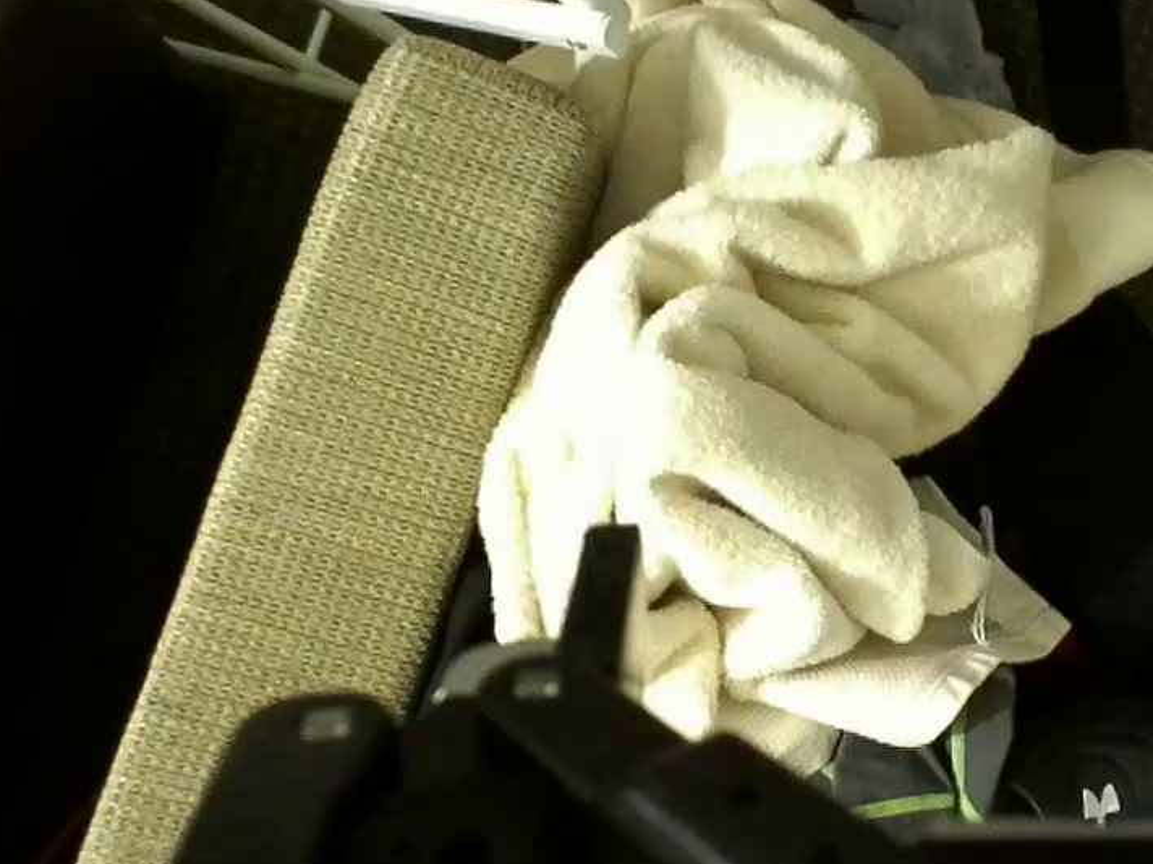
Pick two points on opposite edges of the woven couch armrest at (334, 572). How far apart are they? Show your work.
True size ≈ 10.3 cm
Edges: (199, 522), (439, 611)
Apparent size = √((439 - 199)² + (611 - 522)²) = 256 px
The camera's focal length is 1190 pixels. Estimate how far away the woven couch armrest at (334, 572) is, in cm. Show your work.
Depth = focal length · true size / apparent size = 1190 · 10.3 / 256 = 47.9 cm
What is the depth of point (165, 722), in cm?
49.3
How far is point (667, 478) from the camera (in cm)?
47.2
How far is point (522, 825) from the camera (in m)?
0.114
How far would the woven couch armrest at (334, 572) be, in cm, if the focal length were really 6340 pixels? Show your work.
Depth = focal length · true size / apparent size = 6340 · 10.3 / 256 = 255.1 cm
